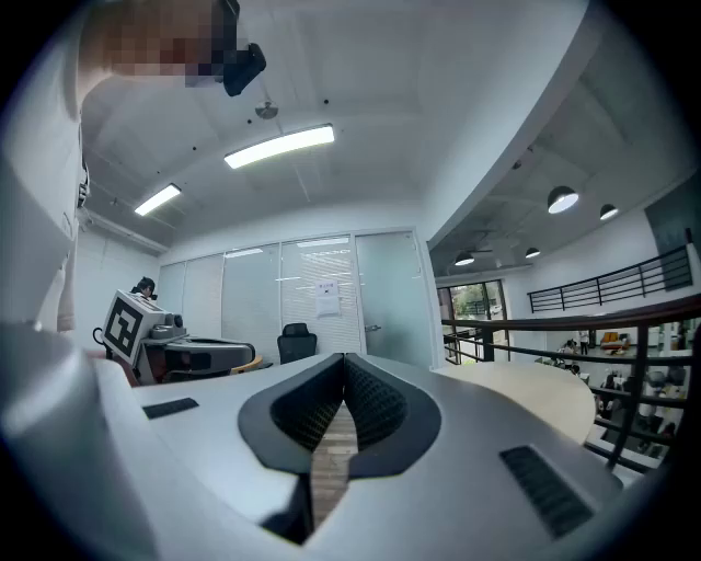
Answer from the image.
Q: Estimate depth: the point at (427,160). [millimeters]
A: 1909 mm.
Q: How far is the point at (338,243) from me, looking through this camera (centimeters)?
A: 243.3 cm.
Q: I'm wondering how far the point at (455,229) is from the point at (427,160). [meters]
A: 3.389 m.
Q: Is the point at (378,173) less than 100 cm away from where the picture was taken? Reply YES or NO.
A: NO.
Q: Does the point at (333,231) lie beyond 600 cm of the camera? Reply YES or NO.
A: NO.
